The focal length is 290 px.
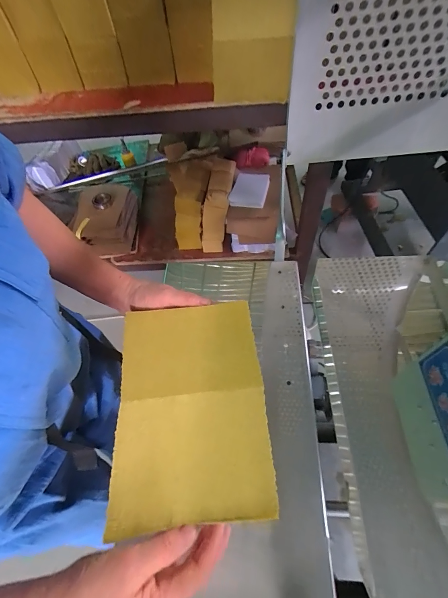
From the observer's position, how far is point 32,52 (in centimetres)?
68.1

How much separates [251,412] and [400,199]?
1648 mm

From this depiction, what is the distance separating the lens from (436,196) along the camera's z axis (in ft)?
4.752

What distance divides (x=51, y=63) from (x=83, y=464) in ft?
2.840

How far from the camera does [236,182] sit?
1.000 m

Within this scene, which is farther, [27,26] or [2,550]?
[27,26]

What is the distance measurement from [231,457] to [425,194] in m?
1.688

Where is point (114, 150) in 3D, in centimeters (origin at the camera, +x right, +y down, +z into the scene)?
(-56.0, -75.6, 149.4)

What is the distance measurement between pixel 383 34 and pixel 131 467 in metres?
0.709

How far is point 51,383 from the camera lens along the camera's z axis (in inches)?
9.70

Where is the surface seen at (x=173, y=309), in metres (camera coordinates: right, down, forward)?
(-0.067, 0.014, 0.387)

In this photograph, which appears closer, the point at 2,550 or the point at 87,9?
the point at 2,550

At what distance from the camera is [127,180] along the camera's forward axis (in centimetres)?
132.4

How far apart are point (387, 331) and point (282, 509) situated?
0.713 metres

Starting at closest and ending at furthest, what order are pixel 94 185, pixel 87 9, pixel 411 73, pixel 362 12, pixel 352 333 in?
pixel 362 12 → pixel 411 73 → pixel 87 9 → pixel 352 333 → pixel 94 185

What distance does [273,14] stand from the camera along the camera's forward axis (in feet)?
1.631

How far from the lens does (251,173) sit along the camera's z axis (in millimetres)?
1055

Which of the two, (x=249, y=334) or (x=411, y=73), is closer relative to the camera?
(x=249, y=334)

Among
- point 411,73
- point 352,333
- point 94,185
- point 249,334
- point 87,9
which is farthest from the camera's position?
point 94,185

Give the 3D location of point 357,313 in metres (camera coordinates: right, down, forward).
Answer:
(0.453, 0.050, 0.998)

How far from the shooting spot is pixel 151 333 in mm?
376

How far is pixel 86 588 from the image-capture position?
234 millimetres

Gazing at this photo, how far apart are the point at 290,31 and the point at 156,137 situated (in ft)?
3.815
